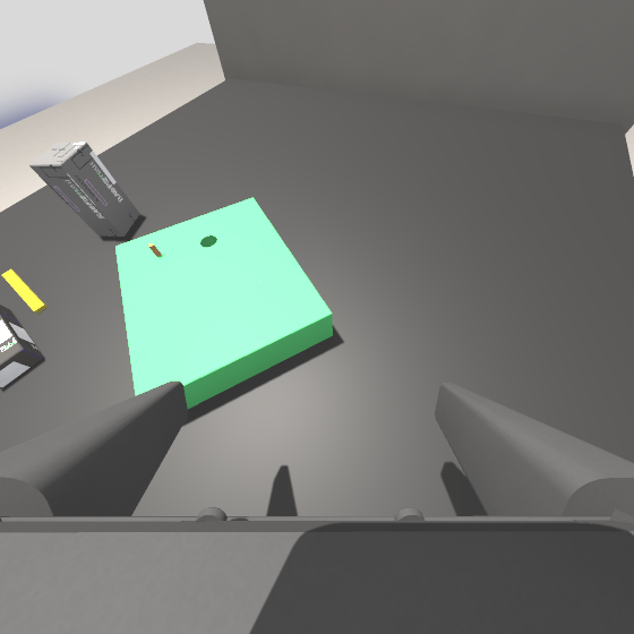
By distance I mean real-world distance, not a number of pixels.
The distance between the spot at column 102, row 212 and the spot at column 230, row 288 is 20.4 cm.
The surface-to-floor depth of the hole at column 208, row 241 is 1.0 cm.
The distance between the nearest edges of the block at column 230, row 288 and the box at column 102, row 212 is 7.1 cm.
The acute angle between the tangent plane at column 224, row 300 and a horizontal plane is 0 deg.
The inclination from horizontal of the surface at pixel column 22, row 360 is 90 deg.
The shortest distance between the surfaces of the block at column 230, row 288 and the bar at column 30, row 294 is 9.2 cm.
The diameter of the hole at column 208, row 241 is 1.6 cm.
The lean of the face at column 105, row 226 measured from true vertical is 0 deg.
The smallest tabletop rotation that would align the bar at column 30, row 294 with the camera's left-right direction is 36 deg.
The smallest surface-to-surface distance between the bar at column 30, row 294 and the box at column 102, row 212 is 8.8 cm.
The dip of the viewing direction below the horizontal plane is 58 deg.
